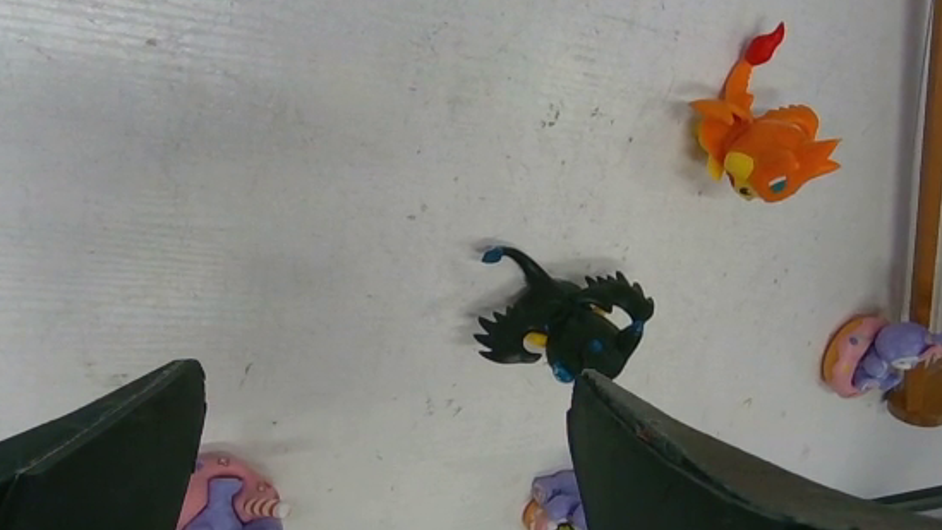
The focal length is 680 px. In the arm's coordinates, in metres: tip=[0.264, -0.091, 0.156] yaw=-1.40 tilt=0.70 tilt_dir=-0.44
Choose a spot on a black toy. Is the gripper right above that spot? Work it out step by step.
Black toy: at (556, 314)
Going straight down, the gripper lands at: (244, 241)
Gap right in the image ≈ 0.140 m
Gap up in the image ≈ -0.043 m
Image right, in the arm's axes = (cos(yaw), sin(yaw)) = (cos(-1.40), sin(-1.40)) = (0.170, -0.985)
Image up, in the arm's axes = (-sin(yaw), cos(yaw)) = (0.985, 0.170)
Move = gap right * image right + gap up * image up = 0.140 * (0.170, -0.985) + (-0.043) * (0.985, 0.170) = (-0.019, -0.145) m
Target = tip + move = (0.264, -0.091) + (-0.019, -0.145) = (0.245, -0.236) m
Distance to move = sqrt((-0.019)^2 + (-0.145)^2) = 0.146 m
Lined up (within 0.02 m)? 0.146 >= 0.02, so no
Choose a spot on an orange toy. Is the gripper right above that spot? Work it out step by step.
Orange toy: at (771, 155)
Going straight down, the gripper lands at: (244, 241)
Gap right in the image ≈ 0.237 m
Gap up in the image ≈ 0.030 m
Image right, in the arm's axes = (cos(yaw), sin(yaw)) = (cos(-1.40), sin(-1.40)) = (0.170, -0.985)
Image up, in the arm's axes = (-sin(yaw), cos(yaw)) = (0.985, 0.170)
Move = gap right * image right + gap up * image up = 0.237 * (0.170, -0.985) + 0.030 * (0.985, 0.170) = (0.070, -0.228) m
Target = tip + move = (0.264, -0.091) + (0.070, -0.228) = (0.334, -0.319) m
Distance to move = sqrt(0.070^2 + (-0.228)^2) = 0.239 m
Lined up (within 0.02 m)? 0.239 >= 0.02, so no
